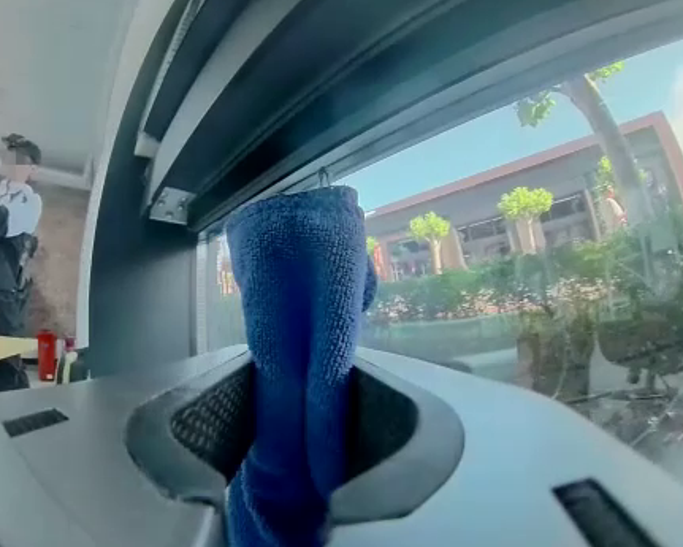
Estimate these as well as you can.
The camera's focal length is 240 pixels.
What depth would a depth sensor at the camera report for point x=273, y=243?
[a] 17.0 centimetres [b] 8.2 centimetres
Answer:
b
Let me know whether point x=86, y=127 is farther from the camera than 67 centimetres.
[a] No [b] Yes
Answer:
b
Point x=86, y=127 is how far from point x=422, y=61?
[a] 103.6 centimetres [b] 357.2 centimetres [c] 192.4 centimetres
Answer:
b
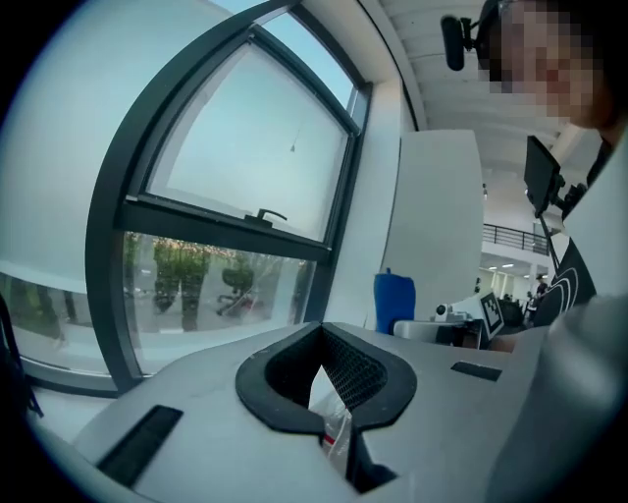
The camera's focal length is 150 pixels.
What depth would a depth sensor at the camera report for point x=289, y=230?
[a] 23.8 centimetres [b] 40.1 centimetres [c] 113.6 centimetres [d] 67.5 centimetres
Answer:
d
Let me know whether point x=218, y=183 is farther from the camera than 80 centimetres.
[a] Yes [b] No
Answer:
b
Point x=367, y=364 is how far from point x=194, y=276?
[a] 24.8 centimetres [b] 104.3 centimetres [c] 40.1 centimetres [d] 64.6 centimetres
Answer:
d
